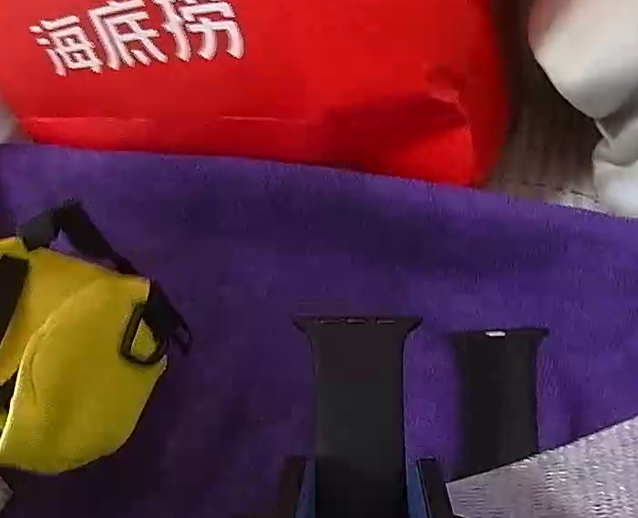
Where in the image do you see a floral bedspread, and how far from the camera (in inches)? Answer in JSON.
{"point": null, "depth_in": null}

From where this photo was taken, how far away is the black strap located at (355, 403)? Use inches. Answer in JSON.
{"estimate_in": 4.7}

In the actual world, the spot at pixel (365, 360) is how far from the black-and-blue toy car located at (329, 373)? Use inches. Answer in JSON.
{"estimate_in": null}

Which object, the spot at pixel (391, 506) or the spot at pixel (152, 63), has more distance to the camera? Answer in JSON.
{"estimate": "spot at pixel (152, 63)"}

